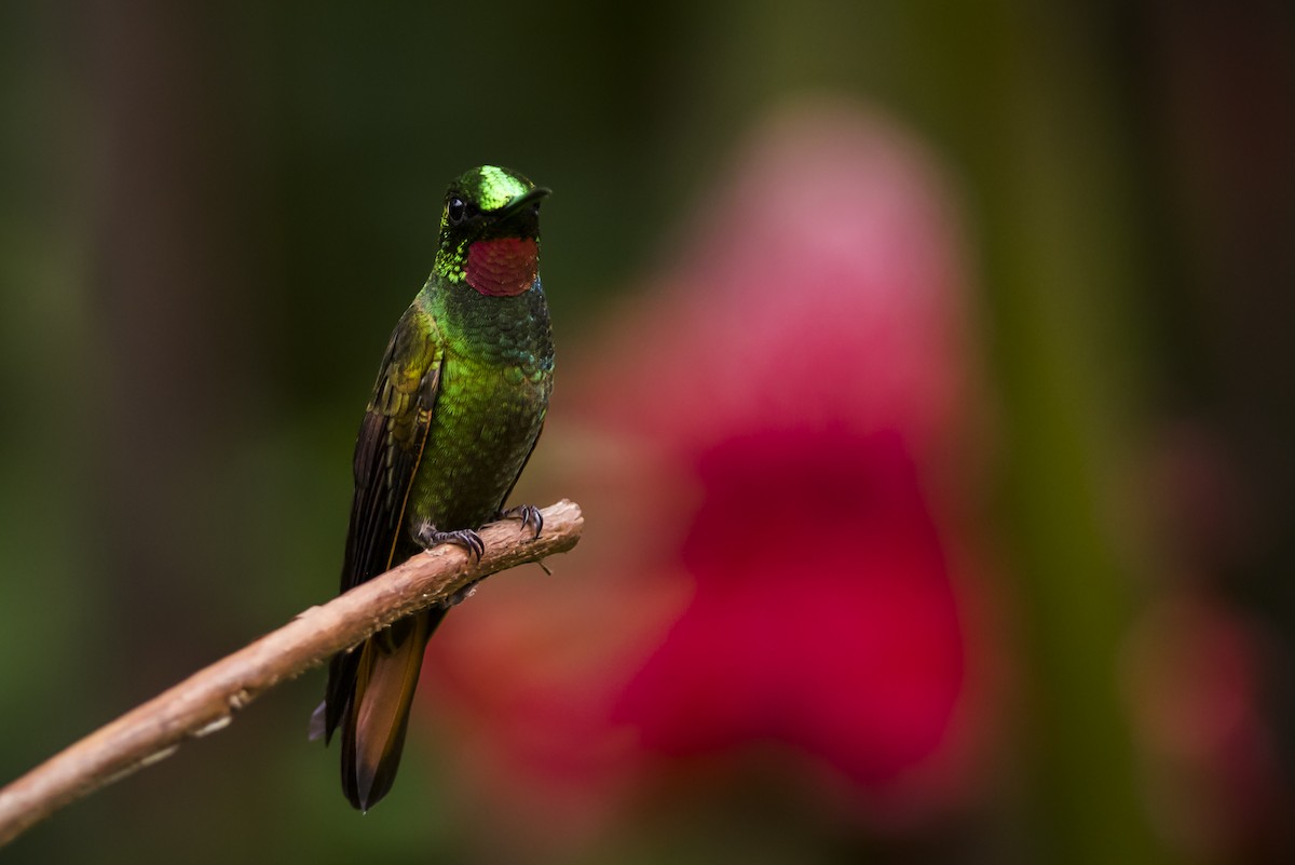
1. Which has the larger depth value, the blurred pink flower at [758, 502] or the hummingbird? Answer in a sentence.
Between the blurred pink flower at [758, 502] and the hummingbird, the more distant from the lens is the blurred pink flower.
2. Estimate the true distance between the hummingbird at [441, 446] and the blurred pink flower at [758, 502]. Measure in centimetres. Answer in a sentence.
Measured point to point, the hummingbird at [441, 446] and the blurred pink flower at [758, 502] are 25 cm apart.
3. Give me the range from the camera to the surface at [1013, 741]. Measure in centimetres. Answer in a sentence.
The distance from the camera to the surface at [1013, 741] comes out to 54 cm.
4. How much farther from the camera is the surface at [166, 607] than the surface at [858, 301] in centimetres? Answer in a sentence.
Measured from the camera, the surface at [166, 607] sits behind the surface at [858, 301] by 12 cm.
